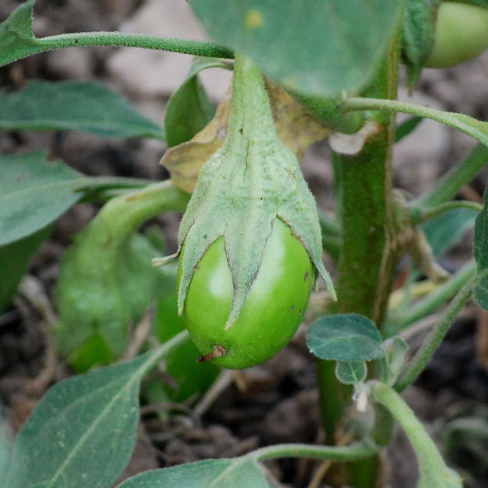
What's the actual width across the fuzzy stem @ 316,452?
0.2 inches
open gripper how much for the small green fruit @ 259,305?
1.6 inches
Depth reading at the plant branch @ 134,42?
13.3 inches
which is larger the green calyx @ 249,195 or the fuzzy stem @ 316,452
the green calyx
